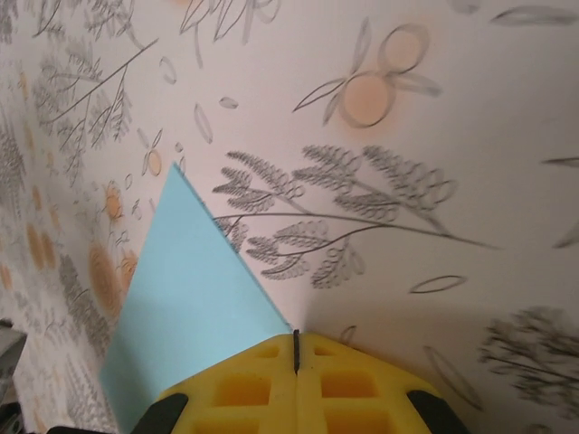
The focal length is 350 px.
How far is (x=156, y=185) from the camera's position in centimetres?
13.3

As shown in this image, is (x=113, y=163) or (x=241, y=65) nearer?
(x=241, y=65)

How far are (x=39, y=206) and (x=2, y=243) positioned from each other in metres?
0.205

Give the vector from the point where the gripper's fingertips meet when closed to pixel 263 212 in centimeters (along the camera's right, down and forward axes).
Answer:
(-0.9, -3.7, 0.3)

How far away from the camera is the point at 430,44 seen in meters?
0.060

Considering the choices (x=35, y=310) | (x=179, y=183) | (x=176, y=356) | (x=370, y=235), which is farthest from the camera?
(x=35, y=310)

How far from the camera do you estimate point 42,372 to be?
373 millimetres

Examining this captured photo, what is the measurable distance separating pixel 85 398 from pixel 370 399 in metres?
0.292

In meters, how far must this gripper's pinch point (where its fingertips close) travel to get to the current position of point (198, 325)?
0.053

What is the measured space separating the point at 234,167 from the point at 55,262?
22.3 centimetres

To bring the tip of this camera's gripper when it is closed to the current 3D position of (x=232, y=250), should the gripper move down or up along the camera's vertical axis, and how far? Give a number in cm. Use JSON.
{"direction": "up", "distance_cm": 2.5}

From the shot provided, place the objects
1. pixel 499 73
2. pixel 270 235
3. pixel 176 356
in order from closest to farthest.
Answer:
pixel 499 73 < pixel 270 235 < pixel 176 356

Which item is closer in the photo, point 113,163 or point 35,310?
point 113,163

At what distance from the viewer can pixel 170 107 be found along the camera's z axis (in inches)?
4.61

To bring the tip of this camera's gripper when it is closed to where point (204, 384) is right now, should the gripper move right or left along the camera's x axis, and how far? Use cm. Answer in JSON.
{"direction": "left", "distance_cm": 1.7}

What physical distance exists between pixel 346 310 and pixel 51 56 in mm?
204

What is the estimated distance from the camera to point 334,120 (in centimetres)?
7.6

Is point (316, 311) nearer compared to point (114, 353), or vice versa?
point (316, 311)

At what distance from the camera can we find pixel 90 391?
10.03 inches

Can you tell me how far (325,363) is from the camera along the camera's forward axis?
0.073m

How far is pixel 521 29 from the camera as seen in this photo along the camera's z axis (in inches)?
2.03

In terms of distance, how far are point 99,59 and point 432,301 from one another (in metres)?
0.158

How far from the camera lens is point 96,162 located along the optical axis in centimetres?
16.9

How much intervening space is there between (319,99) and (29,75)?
227 millimetres

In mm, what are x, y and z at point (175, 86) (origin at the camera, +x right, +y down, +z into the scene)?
(-37, -42, 113)

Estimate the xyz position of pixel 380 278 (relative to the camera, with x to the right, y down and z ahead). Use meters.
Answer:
(0.019, 0.013, 0.076)

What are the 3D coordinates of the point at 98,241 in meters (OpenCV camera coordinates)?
(-0.103, 0.013, 0.187)
